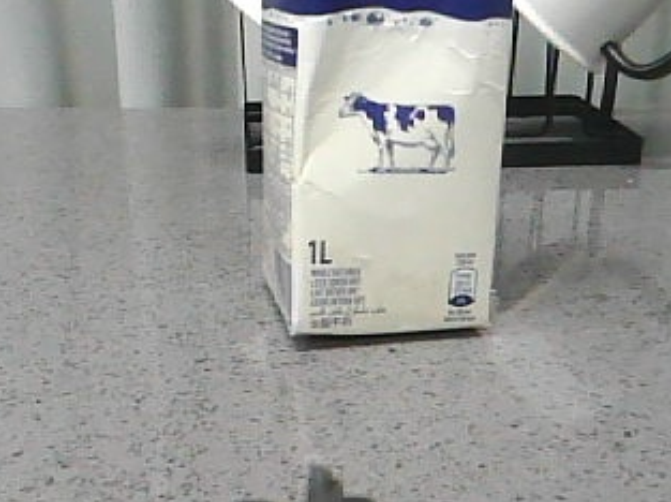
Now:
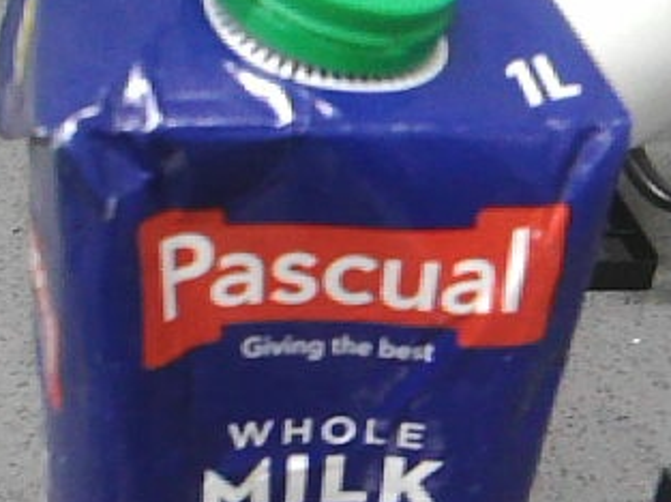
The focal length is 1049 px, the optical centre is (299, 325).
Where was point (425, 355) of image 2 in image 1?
out of view
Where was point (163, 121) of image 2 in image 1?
out of view
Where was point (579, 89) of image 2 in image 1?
out of view
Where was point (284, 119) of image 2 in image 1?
out of view
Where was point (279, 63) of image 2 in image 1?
out of view
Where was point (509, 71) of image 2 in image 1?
out of view
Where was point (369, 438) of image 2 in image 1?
out of view
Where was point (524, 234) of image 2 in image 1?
out of view
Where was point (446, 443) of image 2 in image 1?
out of view
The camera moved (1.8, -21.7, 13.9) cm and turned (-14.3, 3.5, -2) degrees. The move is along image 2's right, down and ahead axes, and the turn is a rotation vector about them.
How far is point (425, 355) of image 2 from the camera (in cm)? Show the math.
Same point in image 1: out of view, so can't triangulate
Depth ≈ 13.9 cm
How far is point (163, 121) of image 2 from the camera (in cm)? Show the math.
Same point in image 1: out of view, so can't triangulate
Depth ≈ 11.6 cm
